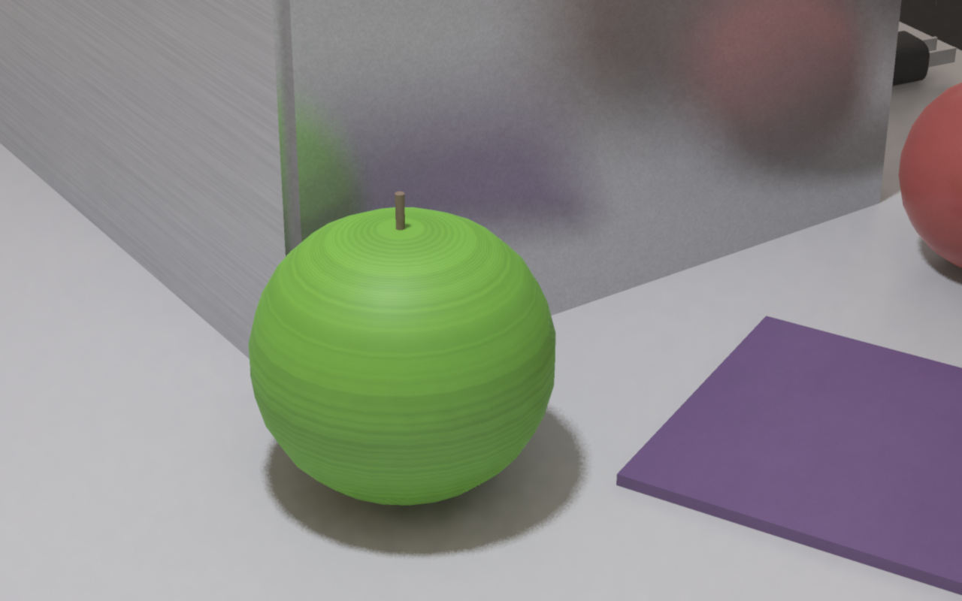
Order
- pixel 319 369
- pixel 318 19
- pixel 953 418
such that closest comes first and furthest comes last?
pixel 319 369 → pixel 318 19 → pixel 953 418

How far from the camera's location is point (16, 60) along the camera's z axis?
2.347 ft

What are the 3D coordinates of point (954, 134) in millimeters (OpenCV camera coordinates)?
(151, -53, 630)

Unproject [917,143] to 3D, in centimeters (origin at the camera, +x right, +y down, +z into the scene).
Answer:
(14.2, -5.1, 64.3)

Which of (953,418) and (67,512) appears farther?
(953,418)

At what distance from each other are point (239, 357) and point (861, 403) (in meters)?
0.190

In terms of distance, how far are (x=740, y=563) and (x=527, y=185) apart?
0.147 metres

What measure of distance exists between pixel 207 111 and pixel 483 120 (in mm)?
82

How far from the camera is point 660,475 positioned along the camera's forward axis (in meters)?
0.550

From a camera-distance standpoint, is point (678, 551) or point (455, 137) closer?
point (678, 551)

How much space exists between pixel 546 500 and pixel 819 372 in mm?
106

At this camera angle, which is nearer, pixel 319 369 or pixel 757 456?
pixel 319 369

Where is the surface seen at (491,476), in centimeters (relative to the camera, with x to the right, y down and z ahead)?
(0.3, 4.7, 53.0)

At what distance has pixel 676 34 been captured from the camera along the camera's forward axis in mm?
620

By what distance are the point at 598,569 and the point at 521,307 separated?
0.072 m

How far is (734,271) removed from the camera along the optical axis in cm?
66.5

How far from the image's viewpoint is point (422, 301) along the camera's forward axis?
1.647 ft

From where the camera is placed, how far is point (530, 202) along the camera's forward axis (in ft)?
2.011

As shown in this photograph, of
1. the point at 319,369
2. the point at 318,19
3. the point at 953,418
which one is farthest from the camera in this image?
the point at 953,418

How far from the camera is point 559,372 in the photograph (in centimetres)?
60.7

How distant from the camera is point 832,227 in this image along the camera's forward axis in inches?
27.32

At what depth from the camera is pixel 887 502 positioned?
1.768ft

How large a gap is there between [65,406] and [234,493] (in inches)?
2.83
